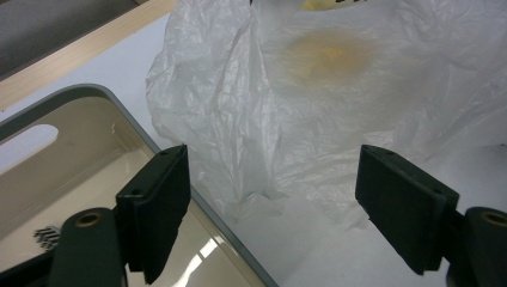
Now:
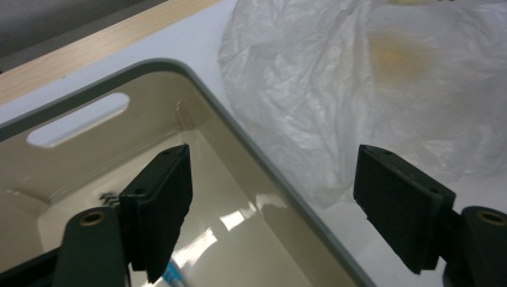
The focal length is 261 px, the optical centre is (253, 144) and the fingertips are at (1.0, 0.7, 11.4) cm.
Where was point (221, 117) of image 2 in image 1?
[141, 138]
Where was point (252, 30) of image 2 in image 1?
[183, 47]
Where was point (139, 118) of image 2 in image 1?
[74, 147]
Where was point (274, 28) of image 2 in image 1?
[203, 44]
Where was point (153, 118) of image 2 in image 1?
[91, 145]
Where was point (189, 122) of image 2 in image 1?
[131, 143]
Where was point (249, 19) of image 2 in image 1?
[180, 35]
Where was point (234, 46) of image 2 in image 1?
[164, 63]
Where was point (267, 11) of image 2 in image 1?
[197, 26]
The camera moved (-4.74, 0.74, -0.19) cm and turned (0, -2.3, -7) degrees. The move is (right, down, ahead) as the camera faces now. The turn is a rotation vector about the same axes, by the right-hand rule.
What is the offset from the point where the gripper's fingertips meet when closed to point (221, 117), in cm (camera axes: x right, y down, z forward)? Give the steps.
Match in image 1: (141, 138)
Lens distortion: small
With the camera's turn undone = (141, 138) rotated by (0, 2.3, 7) degrees = (155, 125)
Parallax in x = 155 - 221 = -66 px
Pixels from centre = 155 - 253 = -98 px
Depth = (focal length × move right - pixels from centre × move ahead) / parallax = (261 × (-4.74) - (-98) × (-0.19)) / (-66) = (-1237.14 - 18.62) / (-66) = -1255.76 / (-66) = 19.0 cm
Right of the camera = (x - centre x) × depth / focal length = (221 - 253) × 19.0 / 261 = -2.3 cm
Down from the camera = (y - centre y) × depth / focal length = (117 - 144) × 19.0 / 261 = -2.0 cm
Offset = (right, down, depth) - fingertips = (-2.3, -2.0, 19.0) - (1.0, 0.7, 11.4) = (-3.3, -2.7, 7.6) cm
Would closing now pinch that exact spot? no
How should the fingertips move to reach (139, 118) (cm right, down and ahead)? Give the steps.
Match in image 1: (74, 147)
Lens distortion: small
With the camera's turn undone = (74, 147) rotated by (0, 2.3, 7) degrees = (90, 126)
Parallax in x = 90 - 139 = -49 px
Pixels from centre = 90 - 253 = -163 px
Depth = (focal length × move right - pixels from centre × move ahead) / parallax = (261 × (-4.74) - (-163) × (-0.19)) / (-49) = (-1237.14 - 30.97) / (-49) = -1268.11 / (-49) = 25.9 cm
Right of the camera = (x - centre x) × depth / focal length = (139 - 253) × 25.9 / 261 = -11.3 cm
Down from the camera = (y - centre y) × depth / focal length = (118 - 144) × 25.9 / 261 = -2.6 cm
Offset = (right, down, depth) - fingertips = (-11.3, -2.6, 25.9) - (1.0, 0.7, 11.4) = (-12.3, -3.3, 14.5) cm
Would closing now pinch that exact spot? no
